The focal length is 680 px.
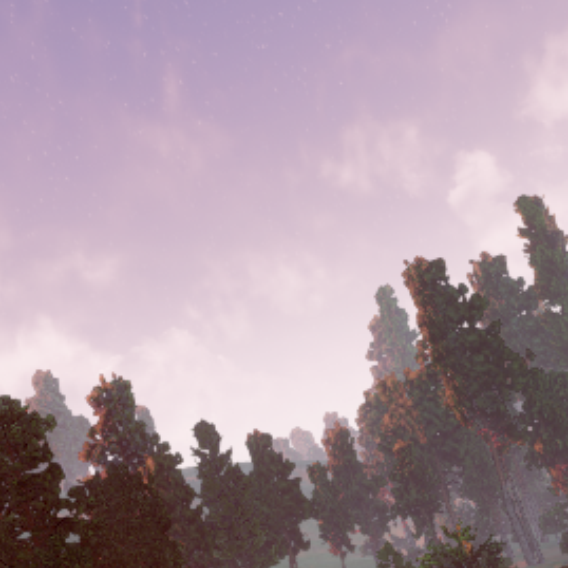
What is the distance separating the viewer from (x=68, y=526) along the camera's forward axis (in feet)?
185

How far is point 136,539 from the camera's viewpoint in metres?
64.9

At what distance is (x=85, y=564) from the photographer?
5213 cm

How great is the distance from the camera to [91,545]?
55.7 metres
